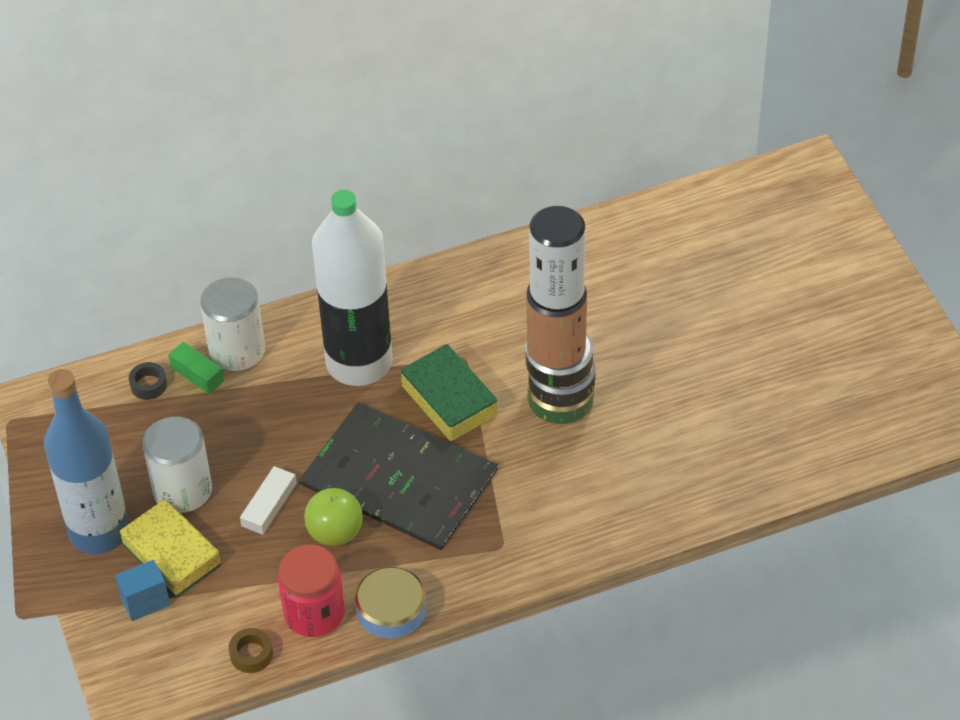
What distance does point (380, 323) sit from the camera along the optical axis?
3.104m

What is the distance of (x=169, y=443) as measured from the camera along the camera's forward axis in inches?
117.66

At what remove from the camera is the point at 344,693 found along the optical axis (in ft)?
12.521

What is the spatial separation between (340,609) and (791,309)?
29.63 inches

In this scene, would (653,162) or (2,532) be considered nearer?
(653,162)

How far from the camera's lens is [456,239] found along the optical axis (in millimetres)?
3663

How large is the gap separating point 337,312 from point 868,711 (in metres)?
1.211

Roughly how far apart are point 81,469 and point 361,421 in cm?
40.4

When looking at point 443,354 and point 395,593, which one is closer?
point 395,593

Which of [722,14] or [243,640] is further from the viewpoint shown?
[722,14]

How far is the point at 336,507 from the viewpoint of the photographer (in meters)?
2.979

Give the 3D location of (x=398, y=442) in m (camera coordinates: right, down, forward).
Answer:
(-0.103, 0.105, 3.107)

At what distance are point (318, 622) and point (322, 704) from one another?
3.030 feet

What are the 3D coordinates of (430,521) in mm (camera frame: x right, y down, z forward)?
(-61, 200, 3030)

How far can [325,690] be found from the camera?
3.820 m

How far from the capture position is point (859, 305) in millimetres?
3244

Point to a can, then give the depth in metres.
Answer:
(177, 463), 2.974 metres

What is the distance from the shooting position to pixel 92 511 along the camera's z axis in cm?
295.2
